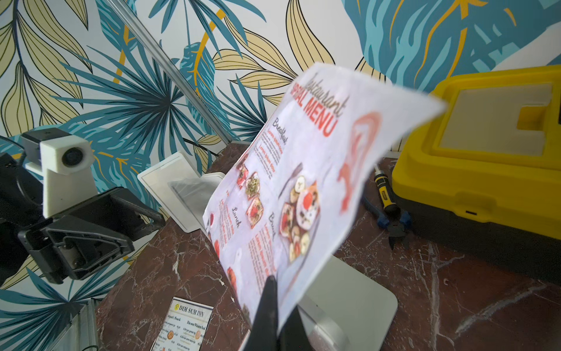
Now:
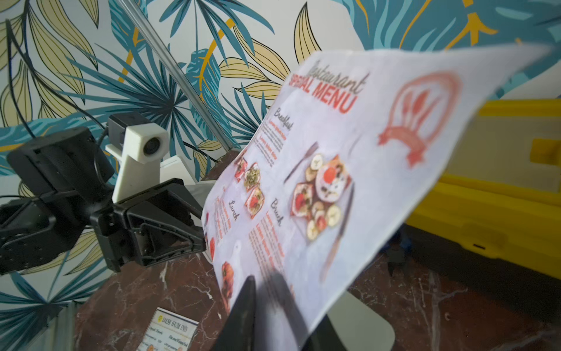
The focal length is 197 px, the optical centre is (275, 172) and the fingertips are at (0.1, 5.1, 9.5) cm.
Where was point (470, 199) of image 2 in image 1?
[461, 169]
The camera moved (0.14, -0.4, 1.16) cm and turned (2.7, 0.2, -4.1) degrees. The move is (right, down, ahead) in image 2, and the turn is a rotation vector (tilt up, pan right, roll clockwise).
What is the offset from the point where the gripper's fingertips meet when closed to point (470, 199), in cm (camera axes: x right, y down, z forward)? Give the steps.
Same point in image 1: (461, 169)
Lens distortion: small
With the camera's turn undone = (461, 169) rotated by (-2.7, -0.2, 4.1) degrees = (459, 192)
Disparity in x = 459 - 470 = -11 px
Pixels from centre = 459 - 275 = 184 px
Depth = (focal length * move right - pixels from centre * move ahead) / disparity = (197 * 0.14 - 184 * 1.16) / (-11) = (27.58 - 213.44) / (-11) = -185.86 / (-11) = 16.9 cm
Right of the camera: about 16.7 cm
Down from the camera: about 2.1 cm
From the fingertips = (right, down, depth) - fingertips = (16.7, 2.1, 16.9) - (0.1, 5.1, 9.5) = (16.6, -3.0, 7.4) cm
Would the fingertips close on that exact spot? no
